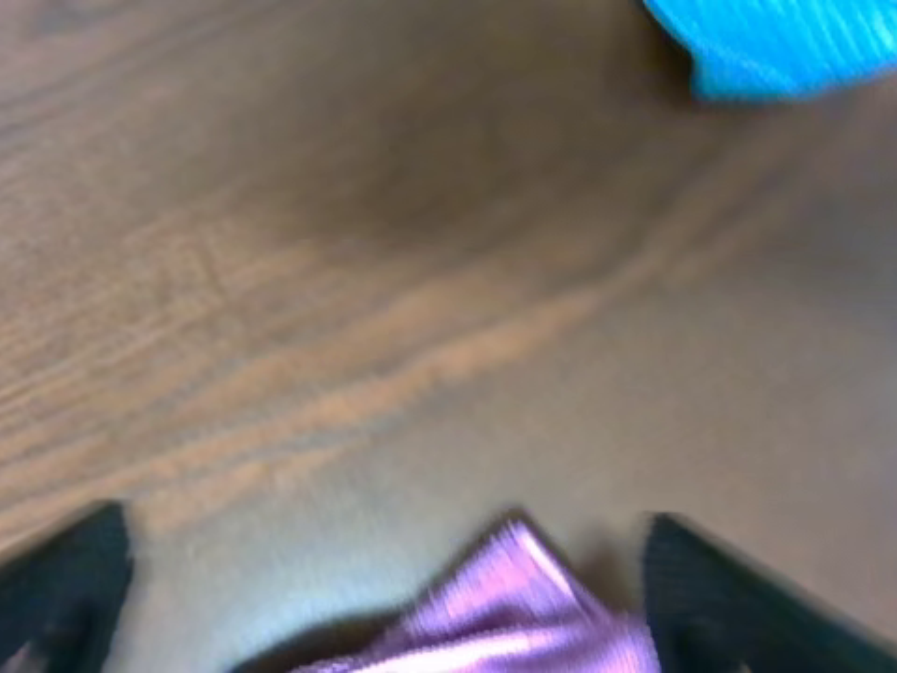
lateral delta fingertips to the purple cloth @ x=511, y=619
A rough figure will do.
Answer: About 5 centimetres to the right.
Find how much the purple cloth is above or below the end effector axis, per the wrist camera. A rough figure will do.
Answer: 12 centimetres down.
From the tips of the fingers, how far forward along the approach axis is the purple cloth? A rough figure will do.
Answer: Approximately 9 centimetres.
